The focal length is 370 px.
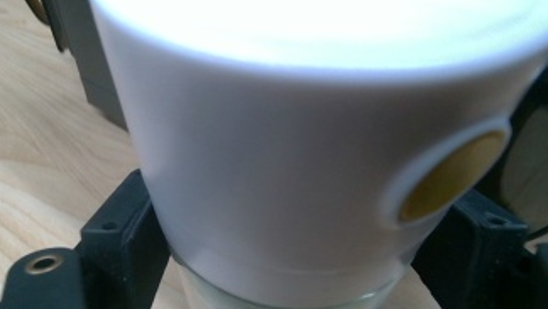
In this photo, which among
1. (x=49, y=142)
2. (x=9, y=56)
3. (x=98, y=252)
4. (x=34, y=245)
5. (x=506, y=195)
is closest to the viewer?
(x=98, y=252)

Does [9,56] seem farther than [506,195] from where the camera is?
Yes

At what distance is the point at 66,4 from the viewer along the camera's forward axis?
0.562ft

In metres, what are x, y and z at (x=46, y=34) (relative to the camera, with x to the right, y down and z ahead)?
(-0.180, -0.095, 0.280)

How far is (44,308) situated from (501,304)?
0.081m

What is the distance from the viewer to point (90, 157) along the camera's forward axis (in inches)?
7.61

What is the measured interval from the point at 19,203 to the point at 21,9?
0.228 metres

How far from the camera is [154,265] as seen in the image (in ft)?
0.255

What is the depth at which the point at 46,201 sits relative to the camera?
0.559 ft

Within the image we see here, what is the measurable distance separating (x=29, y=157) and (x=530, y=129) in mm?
219

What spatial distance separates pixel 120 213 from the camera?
0.071 m

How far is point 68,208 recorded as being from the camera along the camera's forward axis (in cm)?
16.9

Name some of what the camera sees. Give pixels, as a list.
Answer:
- wide white cap (334, 127)

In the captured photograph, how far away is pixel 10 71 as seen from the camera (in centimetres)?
24.2

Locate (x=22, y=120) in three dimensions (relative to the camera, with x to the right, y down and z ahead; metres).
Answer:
(-0.149, -0.020, 0.208)

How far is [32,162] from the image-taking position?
0.186 m

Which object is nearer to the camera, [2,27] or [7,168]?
[7,168]

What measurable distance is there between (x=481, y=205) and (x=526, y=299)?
0.060 feet
